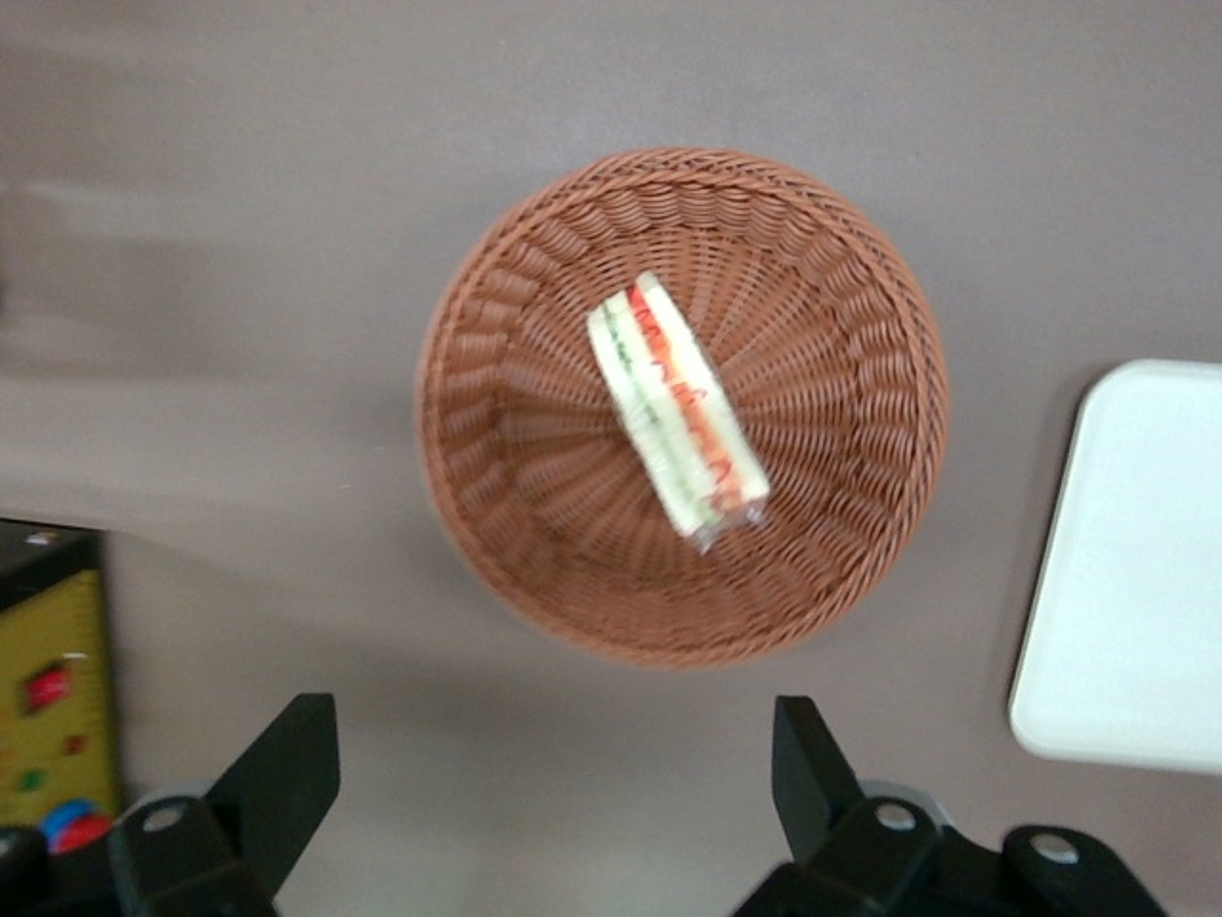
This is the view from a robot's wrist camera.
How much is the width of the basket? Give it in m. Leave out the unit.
0.288

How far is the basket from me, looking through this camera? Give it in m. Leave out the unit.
0.432

